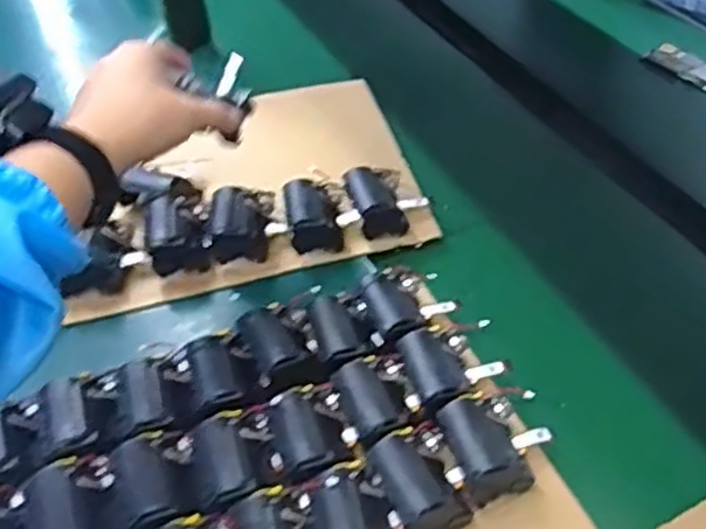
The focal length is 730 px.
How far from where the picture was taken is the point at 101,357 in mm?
637

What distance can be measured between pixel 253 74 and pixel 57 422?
0.697 m

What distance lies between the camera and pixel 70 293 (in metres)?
0.685

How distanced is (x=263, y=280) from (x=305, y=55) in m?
0.558

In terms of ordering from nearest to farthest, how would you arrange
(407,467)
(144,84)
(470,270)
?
(407,467) → (144,84) → (470,270)

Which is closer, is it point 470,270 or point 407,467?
point 407,467

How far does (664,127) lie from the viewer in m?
0.936

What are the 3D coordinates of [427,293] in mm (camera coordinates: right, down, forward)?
(65, 25, 609)

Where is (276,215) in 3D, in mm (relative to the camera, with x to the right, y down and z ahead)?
(-65, -43, 708)

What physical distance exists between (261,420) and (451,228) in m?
0.276

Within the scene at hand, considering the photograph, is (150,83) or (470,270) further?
(470,270)

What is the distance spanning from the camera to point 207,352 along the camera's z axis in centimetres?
56.5

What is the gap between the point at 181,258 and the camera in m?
0.687

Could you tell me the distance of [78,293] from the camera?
0.688 meters

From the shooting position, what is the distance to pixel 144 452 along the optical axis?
50.7 centimetres

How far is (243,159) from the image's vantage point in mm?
819

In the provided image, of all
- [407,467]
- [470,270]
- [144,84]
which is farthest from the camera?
[470,270]

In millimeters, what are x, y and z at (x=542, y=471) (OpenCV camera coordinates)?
(132, 145, 484)

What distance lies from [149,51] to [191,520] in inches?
12.66

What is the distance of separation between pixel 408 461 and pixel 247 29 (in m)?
0.832

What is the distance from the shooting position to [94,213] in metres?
0.490

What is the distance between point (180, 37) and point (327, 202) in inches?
16.10
